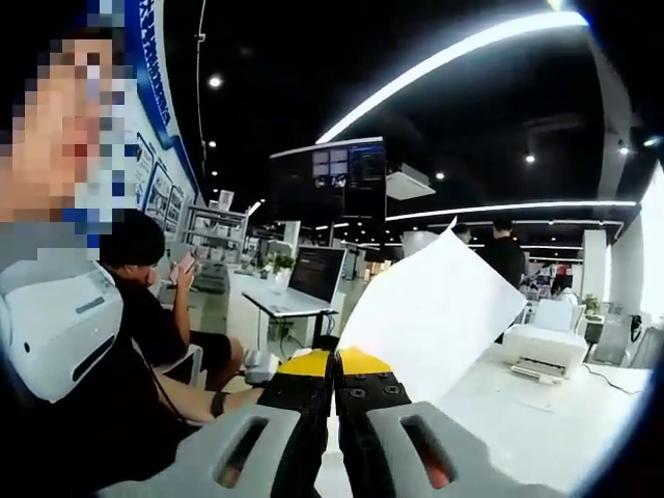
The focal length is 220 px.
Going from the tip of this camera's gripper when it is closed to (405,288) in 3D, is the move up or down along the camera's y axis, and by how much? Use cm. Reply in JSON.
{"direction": "up", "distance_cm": 2.8}

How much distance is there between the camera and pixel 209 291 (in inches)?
157.85

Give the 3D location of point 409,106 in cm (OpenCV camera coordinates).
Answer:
(88.2, -168.0, 199.8)

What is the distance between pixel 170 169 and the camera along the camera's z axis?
2284 mm

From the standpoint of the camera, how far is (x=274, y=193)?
3.409 feet

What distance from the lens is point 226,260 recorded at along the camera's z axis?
14.348ft

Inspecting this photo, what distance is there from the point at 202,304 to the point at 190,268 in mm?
2898

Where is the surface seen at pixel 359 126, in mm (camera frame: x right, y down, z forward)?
(359, -1692, 2572)

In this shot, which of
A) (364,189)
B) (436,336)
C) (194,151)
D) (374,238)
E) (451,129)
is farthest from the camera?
(374,238)

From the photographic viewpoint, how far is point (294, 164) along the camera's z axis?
0.96 meters

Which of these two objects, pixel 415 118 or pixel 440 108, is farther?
pixel 415 118

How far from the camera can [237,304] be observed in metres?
1.74

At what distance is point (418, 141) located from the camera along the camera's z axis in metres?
2.61

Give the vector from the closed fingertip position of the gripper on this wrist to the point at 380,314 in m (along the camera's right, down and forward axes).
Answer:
(0.021, -0.013, 0.015)

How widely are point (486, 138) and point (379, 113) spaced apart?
1462 mm

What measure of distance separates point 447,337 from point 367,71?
7.814ft

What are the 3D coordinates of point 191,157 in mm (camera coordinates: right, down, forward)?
(-2576, -1732, 3102)

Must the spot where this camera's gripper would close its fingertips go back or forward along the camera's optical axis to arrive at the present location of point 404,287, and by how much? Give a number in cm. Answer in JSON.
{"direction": "forward", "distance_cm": 2.6}

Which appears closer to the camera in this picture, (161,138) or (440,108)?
(161,138)

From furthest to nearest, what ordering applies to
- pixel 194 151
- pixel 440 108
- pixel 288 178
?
pixel 194 151, pixel 440 108, pixel 288 178

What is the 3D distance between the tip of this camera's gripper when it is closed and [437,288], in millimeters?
79

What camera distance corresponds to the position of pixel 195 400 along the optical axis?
0.27 m

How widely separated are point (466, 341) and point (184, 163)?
405.3cm

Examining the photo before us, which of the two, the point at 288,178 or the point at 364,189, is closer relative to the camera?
the point at 364,189

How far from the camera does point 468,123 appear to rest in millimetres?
1939

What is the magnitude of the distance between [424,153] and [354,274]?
3397 millimetres

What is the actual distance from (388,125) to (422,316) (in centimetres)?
292.1
